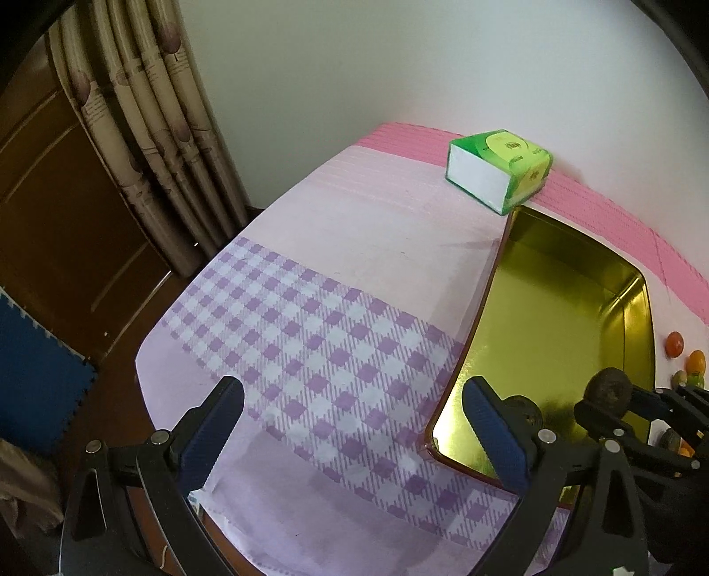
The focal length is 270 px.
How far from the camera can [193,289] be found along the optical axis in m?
0.267

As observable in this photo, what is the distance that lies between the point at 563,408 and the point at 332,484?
188 millimetres

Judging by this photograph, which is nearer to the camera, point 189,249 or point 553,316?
point 553,316

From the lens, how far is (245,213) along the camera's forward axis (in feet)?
3.490

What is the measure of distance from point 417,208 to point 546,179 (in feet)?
0.723

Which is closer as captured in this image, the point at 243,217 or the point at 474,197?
the point at 474,197

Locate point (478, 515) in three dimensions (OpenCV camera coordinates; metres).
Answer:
(0.087, 0.147, 0.129)

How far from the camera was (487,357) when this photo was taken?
7.60 inches

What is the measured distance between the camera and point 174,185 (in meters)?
0.732

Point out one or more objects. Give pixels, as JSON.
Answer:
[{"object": "tray", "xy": [487, 303]}, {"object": "curtain", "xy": [150, 115]}]

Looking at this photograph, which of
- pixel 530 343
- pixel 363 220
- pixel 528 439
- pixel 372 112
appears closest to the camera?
pixel 528 439

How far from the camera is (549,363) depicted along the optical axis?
180mm

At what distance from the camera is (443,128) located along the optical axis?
0.426m

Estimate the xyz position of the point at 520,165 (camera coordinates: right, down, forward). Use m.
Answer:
(0.191, -0.155, 0.241)

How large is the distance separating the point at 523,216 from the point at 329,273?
0.202 metres

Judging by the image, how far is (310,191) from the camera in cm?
33.8

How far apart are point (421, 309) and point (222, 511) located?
0.232 m

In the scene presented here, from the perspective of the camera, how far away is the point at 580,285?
0.215 metres
